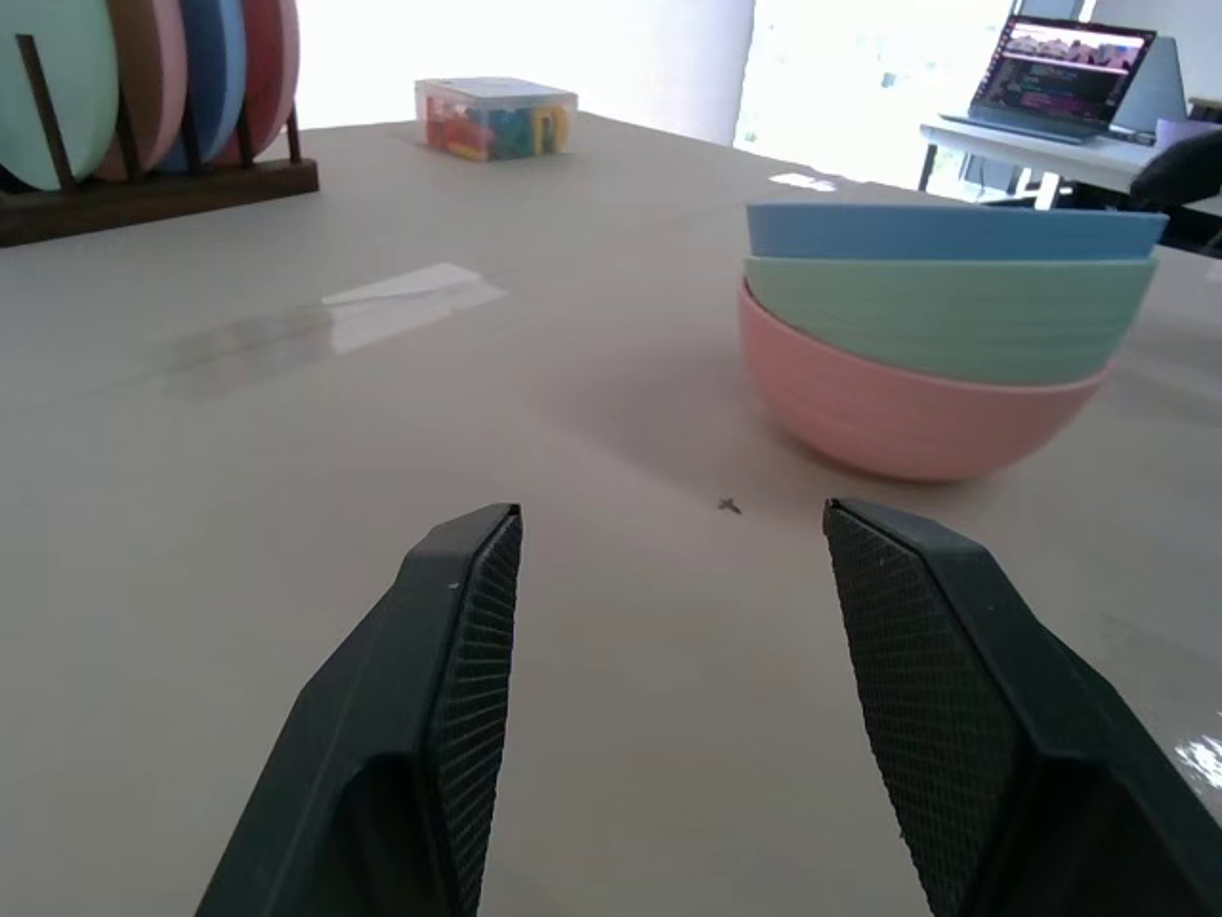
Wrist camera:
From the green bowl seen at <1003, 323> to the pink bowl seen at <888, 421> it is 4.5 cm.
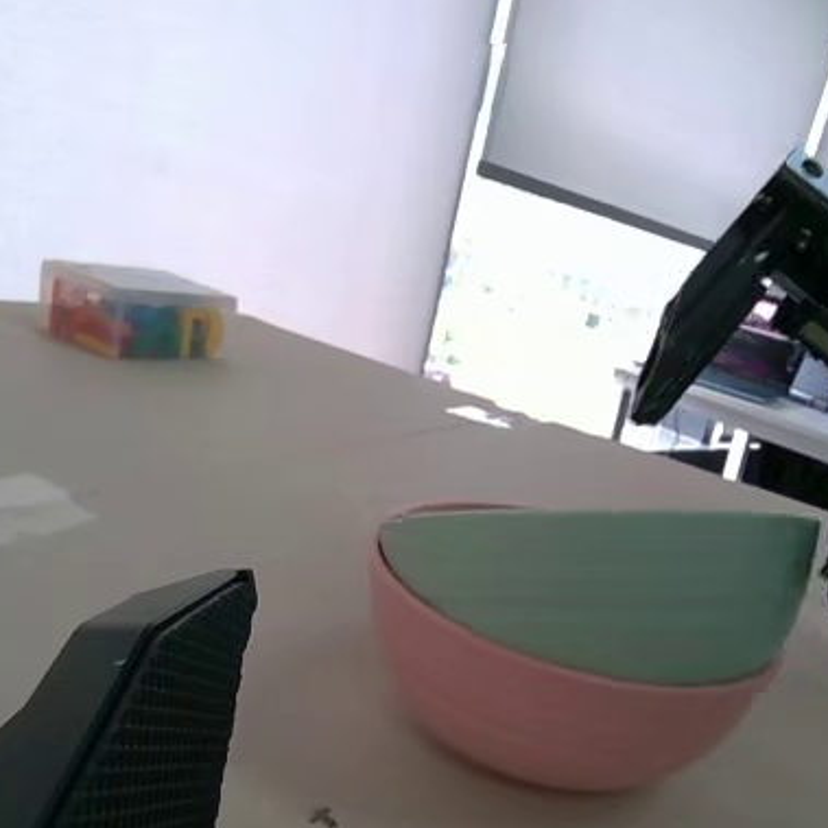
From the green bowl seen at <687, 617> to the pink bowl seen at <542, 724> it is 4.8 cm.
